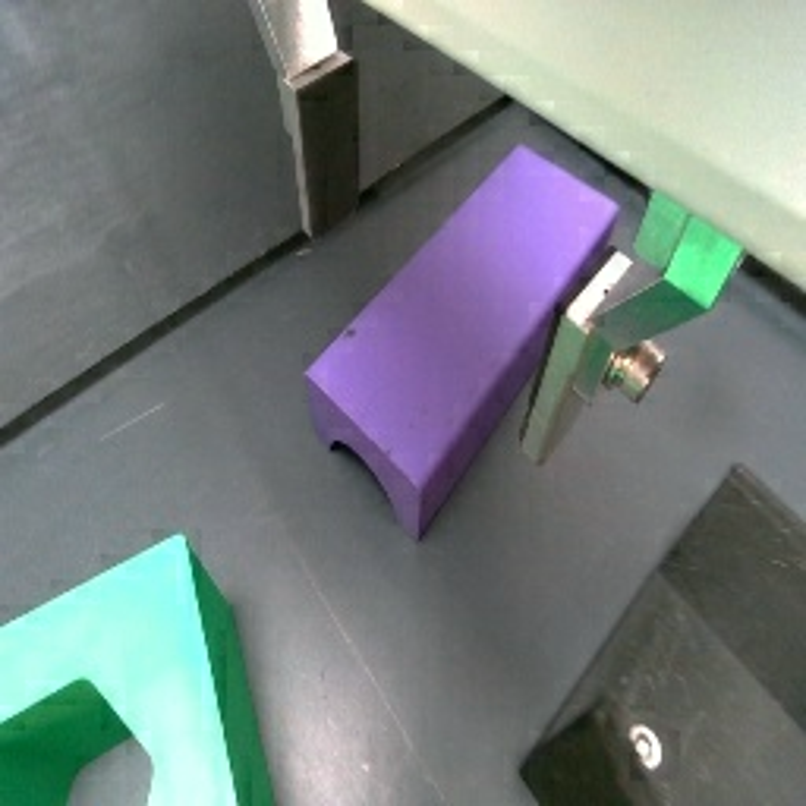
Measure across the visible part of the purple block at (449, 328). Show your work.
Real size ~ 14.7 cm
Opposite edges: (363, 454), (558, 172)
Apparent size = sqrt((558 - 363)**2 + (454 - 172)**2) = 343 px
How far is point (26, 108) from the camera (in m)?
0.205
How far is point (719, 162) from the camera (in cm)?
5.6
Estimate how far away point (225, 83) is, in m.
0.240
